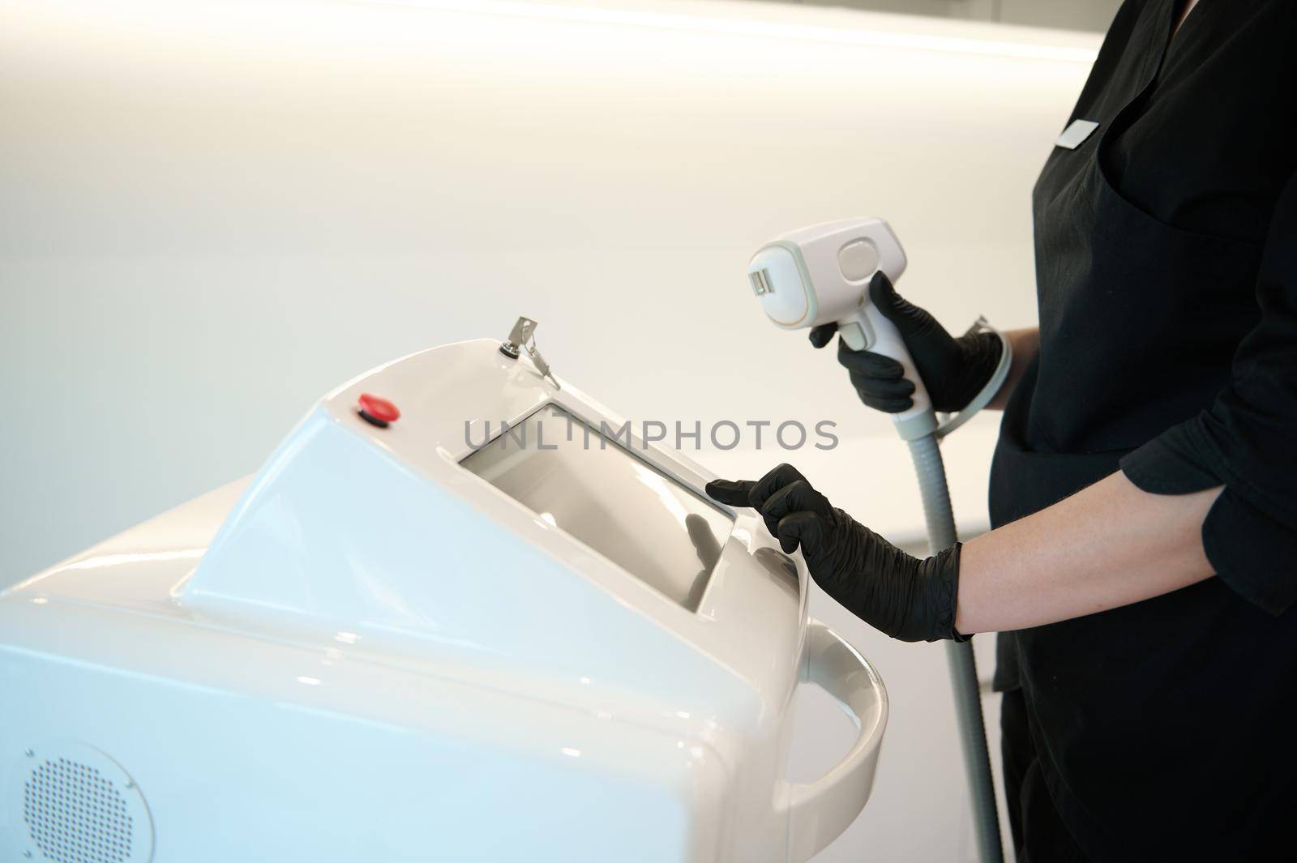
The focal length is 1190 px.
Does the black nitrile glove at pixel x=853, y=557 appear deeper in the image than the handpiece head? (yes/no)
No
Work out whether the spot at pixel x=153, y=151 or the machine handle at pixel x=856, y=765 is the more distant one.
The spot at pixel x=153, y=151
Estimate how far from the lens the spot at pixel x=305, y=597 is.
About 632 mm
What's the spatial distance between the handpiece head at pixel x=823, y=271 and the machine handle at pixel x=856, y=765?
About 405 mm
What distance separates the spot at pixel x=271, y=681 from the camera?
About 600 mm
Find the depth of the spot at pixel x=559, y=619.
About 617 mm
